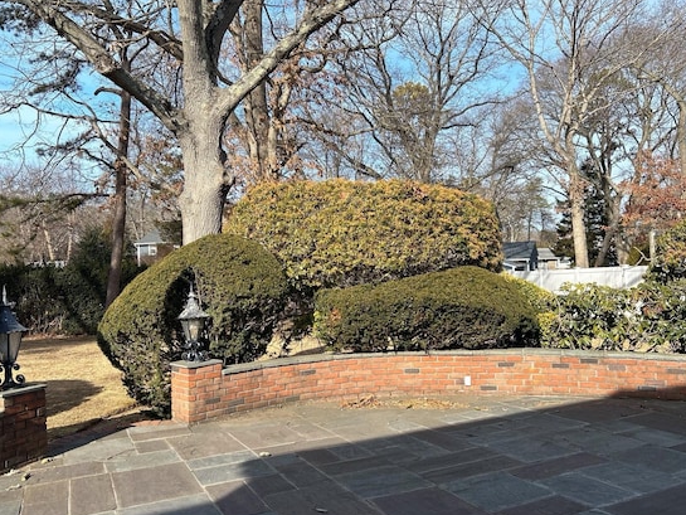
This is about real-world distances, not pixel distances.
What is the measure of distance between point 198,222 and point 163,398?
2837 millimetres

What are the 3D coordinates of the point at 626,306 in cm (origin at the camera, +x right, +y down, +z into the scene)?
(352, 61, 698)

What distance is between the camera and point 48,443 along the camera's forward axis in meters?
5.10

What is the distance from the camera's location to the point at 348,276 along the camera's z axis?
743 centimetres

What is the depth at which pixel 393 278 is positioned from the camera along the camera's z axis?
7506 millimetres

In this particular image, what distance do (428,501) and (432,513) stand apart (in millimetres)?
186

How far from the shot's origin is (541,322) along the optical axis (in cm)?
722

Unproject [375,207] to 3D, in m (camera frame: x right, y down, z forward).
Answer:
(0.43, -0.65, 7.32)

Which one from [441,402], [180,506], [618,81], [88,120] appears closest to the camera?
[180,506]

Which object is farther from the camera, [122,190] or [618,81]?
[618,81]

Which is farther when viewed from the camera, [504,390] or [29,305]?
[29,305]

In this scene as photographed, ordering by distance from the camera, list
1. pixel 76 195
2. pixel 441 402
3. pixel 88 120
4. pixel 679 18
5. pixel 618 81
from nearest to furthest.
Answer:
pixel 441 402 < pixel 88 120 < pixel 76 195 < pixel 679 18 < pixel 618 81

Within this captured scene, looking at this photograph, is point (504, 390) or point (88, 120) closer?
point (504, 390)

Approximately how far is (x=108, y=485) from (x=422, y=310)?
12.5ft

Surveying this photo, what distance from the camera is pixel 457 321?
678 centimetres

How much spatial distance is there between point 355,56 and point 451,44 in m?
7.43

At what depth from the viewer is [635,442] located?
490 centimetres

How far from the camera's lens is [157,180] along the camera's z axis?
12.8 meters

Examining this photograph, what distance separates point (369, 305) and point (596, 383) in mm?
2808

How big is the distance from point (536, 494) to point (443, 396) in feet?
9.86

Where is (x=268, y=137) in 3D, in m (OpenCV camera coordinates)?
(-1.76, -2.85, 13.51)

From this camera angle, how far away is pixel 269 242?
724 centimetres

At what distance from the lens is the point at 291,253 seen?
7215 mm
